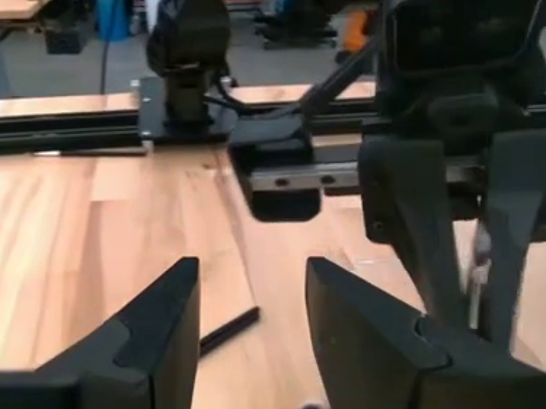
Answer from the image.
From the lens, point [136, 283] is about 14.9 inches away.
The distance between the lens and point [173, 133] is 22.2 inches.
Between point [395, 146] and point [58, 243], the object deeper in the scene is point [58, 243].
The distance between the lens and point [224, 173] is 21.0 inches.
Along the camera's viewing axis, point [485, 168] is 7.1 inches out.
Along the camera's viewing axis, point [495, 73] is 7.4 inches out.
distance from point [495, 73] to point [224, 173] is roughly 14.6 inches
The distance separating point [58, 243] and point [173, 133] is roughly 8.3 inches.
